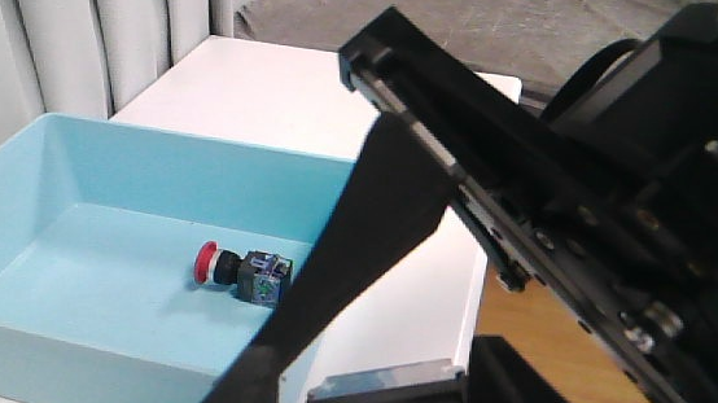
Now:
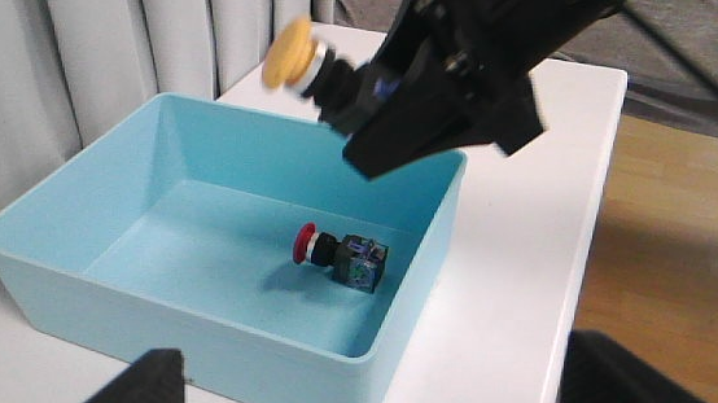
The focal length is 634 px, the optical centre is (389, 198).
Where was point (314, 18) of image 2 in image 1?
[213, 32]
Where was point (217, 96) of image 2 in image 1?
[110, 114]
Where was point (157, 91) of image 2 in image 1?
[43, 110]
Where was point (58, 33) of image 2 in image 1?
out of view
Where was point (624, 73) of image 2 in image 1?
[517, 80]
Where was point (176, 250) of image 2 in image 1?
[69, 278]
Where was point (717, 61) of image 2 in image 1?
hidden
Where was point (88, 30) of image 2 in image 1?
out of view
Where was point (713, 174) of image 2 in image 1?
hidden
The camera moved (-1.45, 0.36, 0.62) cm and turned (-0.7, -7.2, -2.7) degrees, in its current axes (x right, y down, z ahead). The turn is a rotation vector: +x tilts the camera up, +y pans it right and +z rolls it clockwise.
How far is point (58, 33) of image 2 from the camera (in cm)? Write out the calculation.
Same point in image 1: out of view, so can't triangulate
Depth ~ 51.8 cm
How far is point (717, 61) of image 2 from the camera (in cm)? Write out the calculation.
Same point in image 1: hidden, so can't triangulate
Depth ~ 86.2 cm
